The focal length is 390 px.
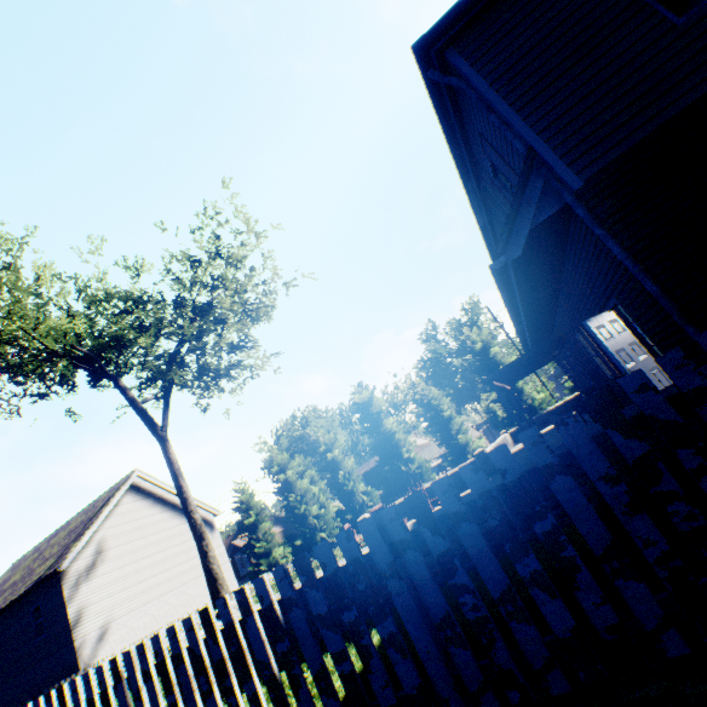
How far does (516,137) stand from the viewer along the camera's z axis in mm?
5559

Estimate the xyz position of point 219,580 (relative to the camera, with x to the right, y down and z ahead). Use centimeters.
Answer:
(-530, 904, 1569)

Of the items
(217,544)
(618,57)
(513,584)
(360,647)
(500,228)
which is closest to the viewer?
(360,647)

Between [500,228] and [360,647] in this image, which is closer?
[360,647]

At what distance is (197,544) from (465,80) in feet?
58.5

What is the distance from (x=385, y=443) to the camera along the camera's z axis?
32754 mm

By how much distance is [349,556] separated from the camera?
266 centimetres

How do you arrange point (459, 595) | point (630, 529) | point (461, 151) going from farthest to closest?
point (461, 151) > point (459, 595) > point (630, 529)

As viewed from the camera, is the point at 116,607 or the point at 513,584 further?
the point at 116,607

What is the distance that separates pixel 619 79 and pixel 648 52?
42 cm

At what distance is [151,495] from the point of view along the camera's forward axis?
26.4 m

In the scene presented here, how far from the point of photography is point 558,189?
5242 mm

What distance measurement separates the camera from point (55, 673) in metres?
19.5

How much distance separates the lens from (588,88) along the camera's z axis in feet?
16.9

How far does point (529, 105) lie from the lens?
5.48 m

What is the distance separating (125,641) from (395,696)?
25.4 m

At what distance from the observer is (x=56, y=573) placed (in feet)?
64.9

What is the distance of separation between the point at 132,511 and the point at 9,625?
7.43m

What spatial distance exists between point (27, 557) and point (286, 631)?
36.7 meters

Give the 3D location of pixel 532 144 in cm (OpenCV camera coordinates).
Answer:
(254, -296, 539)

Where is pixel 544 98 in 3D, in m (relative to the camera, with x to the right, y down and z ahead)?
(2.72, -3.63, 5.40)

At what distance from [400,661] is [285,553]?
40758mm

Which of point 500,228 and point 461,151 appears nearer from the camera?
point 461,151
